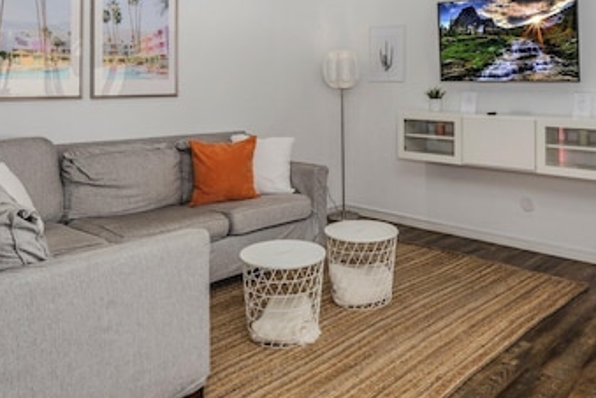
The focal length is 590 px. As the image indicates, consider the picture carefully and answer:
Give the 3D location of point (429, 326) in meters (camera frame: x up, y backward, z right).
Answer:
(-0.65, -3.10, 0.69)

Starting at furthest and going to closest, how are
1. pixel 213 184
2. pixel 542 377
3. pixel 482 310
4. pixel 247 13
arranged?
pixel 247 13
pixel 213 184
pixel 482 310
pixel 542 377

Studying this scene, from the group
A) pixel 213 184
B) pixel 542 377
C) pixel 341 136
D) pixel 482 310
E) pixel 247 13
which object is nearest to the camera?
pixel 542 377

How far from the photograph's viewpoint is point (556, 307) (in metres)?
3.31

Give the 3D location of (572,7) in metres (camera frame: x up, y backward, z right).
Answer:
(1.31, -3.79, 1.89)

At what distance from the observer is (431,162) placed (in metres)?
4.96

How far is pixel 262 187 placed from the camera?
4139 millimetres

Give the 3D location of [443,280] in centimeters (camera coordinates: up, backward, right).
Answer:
(-52, -377, 94)

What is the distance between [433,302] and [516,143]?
1.42m

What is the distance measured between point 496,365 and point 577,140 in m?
1.89

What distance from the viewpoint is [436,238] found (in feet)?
15.8

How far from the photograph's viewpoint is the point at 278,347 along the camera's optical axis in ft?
9.62

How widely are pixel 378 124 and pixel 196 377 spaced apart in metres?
3.44

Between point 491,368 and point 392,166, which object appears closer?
point 491,368

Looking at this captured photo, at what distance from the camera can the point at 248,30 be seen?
470cm

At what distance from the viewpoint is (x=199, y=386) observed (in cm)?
245

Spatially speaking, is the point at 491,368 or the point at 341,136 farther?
the point at 341,136

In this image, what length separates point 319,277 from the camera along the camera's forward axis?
3.01 metres

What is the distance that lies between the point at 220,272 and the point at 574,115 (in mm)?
2621

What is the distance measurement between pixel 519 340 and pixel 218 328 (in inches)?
59.9

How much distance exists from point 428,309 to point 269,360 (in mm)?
993

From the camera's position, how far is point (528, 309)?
3286 millimetres

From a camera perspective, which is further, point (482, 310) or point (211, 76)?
point (211, 76)
